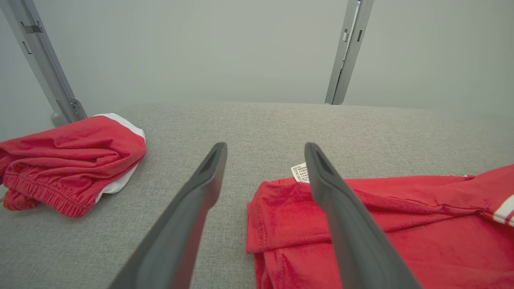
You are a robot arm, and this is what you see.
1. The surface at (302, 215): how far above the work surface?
about 2.8 centimeters
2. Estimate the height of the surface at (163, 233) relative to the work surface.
about 13.1 centimeters
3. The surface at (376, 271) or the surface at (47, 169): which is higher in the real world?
the surface at (376, 271)
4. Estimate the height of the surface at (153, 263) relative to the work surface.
about 13.1 centimeters
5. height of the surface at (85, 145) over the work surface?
about 5.1 centimeters
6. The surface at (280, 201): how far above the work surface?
about 3.6 centimeters
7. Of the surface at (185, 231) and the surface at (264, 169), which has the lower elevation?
the surface at (264, 169)
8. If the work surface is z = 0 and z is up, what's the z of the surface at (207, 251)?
about 0.0 centimeters
